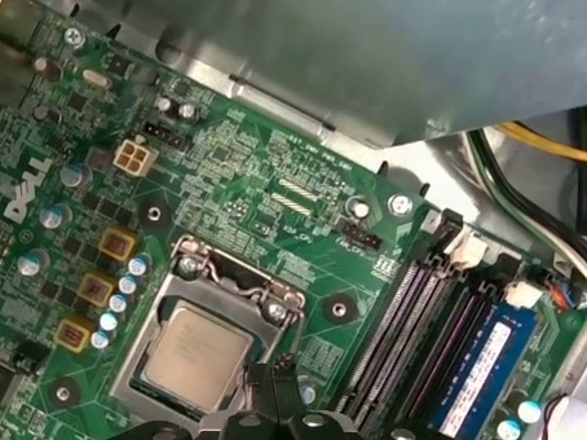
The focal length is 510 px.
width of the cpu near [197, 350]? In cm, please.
3.1 cm
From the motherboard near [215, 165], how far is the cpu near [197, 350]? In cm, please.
6.6 cm
